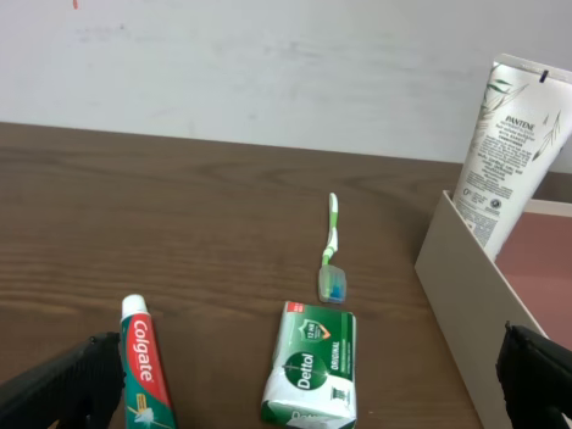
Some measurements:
Seen from the wrist camera, the toothpaste tube located at column 149, row 412 is offset from the fingertips by 8.9 centimeters left.
The toothpaste tube located at column 149, row 412 is at a depth of 22.8 centimeters.
